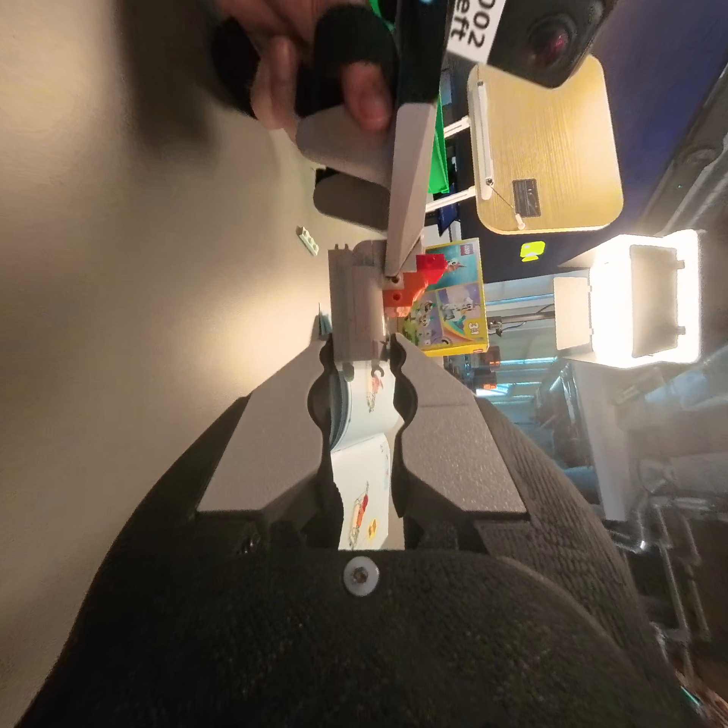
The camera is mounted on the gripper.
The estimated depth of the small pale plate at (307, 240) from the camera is 9 in.
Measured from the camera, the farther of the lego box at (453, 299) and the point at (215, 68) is the lego box at (453, 299).
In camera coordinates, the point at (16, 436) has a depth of 3 in.
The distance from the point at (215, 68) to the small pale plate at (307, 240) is 4 in.
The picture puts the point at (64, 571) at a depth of 3 in.
